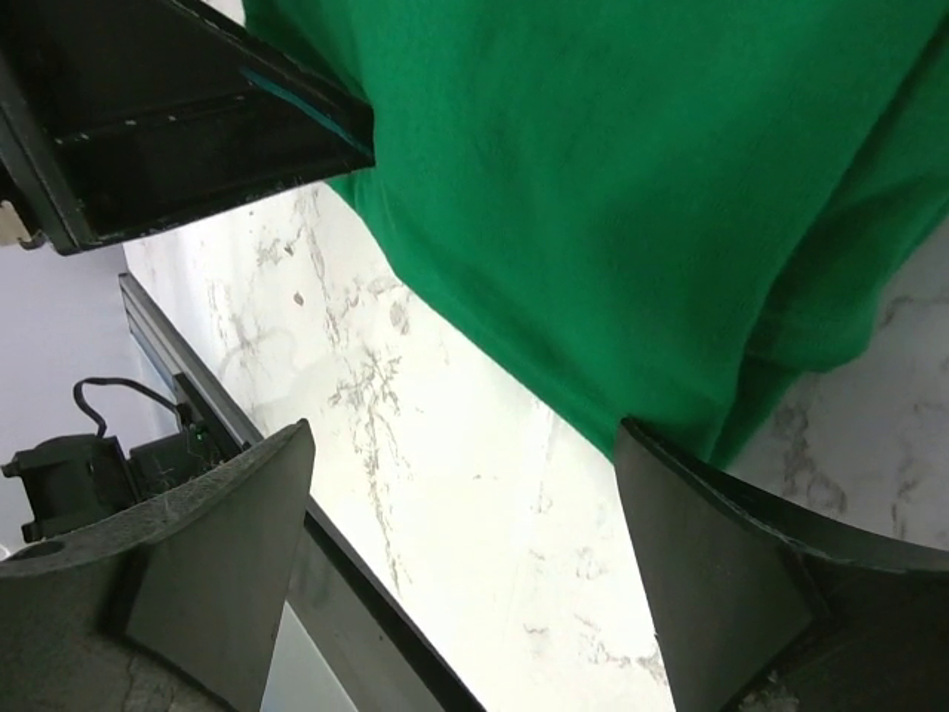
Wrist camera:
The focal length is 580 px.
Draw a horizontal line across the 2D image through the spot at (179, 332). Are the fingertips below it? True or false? True
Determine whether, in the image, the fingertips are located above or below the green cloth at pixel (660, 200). Below
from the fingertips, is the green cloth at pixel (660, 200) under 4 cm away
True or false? False
